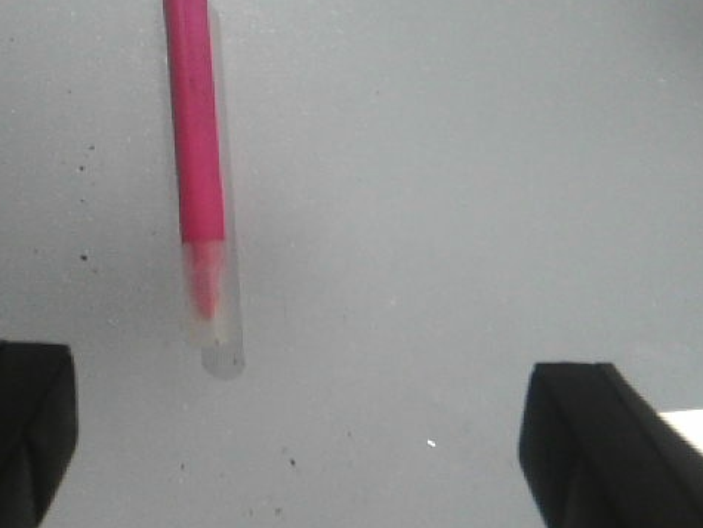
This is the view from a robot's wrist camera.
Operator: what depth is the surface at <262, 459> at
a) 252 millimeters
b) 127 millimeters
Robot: a) 252 millimeters
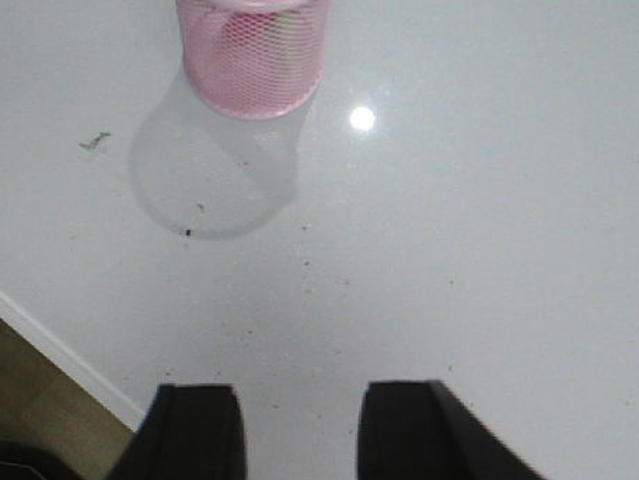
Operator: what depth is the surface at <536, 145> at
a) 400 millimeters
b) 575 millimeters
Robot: a) 400 millimeters
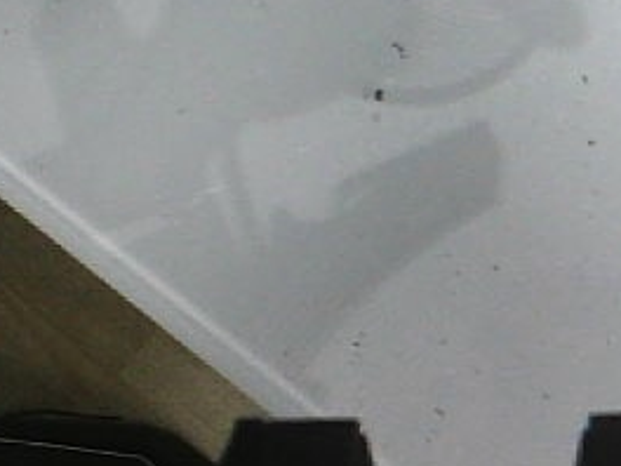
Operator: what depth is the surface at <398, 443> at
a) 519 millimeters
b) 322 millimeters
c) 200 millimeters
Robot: b) 322 millimeters
